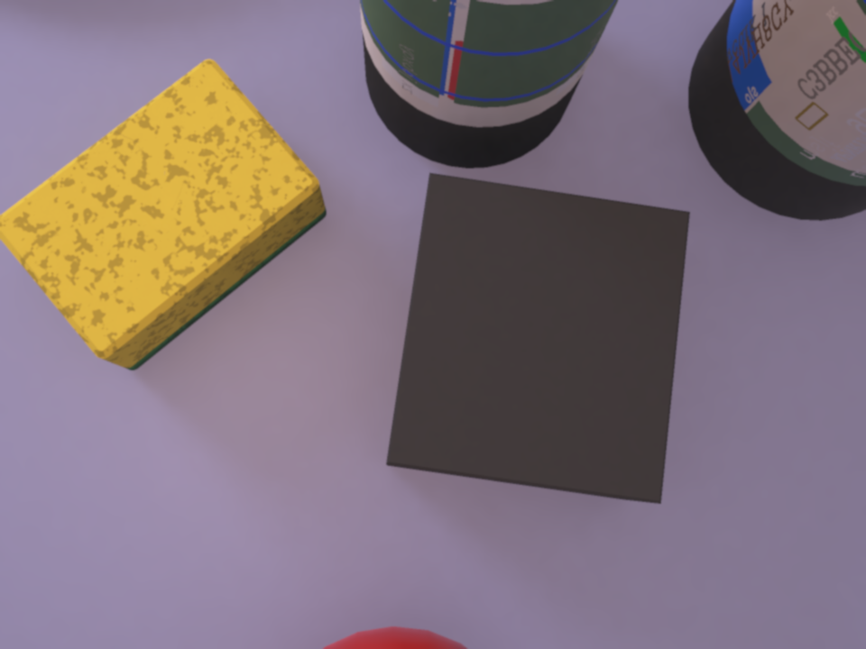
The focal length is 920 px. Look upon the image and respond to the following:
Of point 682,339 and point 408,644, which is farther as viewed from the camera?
point 682,339

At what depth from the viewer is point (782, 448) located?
0.32m

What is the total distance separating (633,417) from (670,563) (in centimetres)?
6.7

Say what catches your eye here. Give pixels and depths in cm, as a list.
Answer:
- sponge [163,217]: 28.4 cm

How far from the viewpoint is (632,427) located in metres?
0.27

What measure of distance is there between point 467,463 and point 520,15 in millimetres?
124

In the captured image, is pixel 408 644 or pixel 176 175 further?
pixel 176 175

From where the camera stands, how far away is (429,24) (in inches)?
9.15

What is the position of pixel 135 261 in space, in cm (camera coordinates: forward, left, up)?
(28.2, 9.1, 1.9)

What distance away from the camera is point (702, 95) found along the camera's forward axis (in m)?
0.32

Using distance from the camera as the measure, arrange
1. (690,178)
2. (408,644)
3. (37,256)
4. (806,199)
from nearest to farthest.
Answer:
(408,644) → (37,256) → (806,199) → (690,178)

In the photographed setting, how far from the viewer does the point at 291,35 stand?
333mm

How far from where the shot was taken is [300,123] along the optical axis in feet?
1.07

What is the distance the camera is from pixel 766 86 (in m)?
0.28

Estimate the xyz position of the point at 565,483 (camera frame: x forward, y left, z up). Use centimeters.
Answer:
(26.8, -3.8, -4.6)

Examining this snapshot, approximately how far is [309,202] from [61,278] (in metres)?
0.08

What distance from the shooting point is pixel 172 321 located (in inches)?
11.61

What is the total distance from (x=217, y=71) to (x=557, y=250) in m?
0.12
